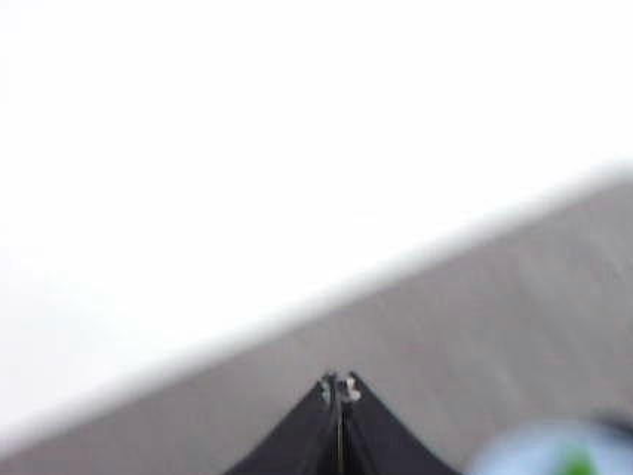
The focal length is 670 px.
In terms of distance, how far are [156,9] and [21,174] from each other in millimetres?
202

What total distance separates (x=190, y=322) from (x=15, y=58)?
35.6 centimetres

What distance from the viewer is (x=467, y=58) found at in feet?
2.871

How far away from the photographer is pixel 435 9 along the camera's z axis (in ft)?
2.717

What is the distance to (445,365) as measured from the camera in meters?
0.723

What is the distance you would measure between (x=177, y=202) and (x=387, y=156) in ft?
0.940

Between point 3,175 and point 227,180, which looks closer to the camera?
point 3,175

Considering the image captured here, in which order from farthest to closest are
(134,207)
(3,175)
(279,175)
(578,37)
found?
(578,37), (279,175), (134,207), (3,175)

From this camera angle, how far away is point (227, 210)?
79.4 cm

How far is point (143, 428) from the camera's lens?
70.4 cm

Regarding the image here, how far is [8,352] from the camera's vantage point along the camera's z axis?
0.705m

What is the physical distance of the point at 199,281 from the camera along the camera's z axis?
80.6 cm

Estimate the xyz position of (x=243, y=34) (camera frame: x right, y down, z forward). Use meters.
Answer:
(-0.076, -0.213, 0.720)

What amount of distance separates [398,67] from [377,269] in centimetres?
26.6

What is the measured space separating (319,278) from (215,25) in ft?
1.153

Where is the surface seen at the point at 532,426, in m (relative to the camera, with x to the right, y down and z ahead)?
(0.208, 0.182, 0.637)

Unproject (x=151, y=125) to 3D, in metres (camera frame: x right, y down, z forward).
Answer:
(-0.169, -0.115, 0.705)

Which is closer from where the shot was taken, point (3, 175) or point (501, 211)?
point (3, 175)

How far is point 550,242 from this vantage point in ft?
2.974

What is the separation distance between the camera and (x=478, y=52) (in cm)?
87.9

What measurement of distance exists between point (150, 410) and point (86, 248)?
0.607 ft

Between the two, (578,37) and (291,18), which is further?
(578,37)

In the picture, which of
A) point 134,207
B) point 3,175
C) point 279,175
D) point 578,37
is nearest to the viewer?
point 3,175
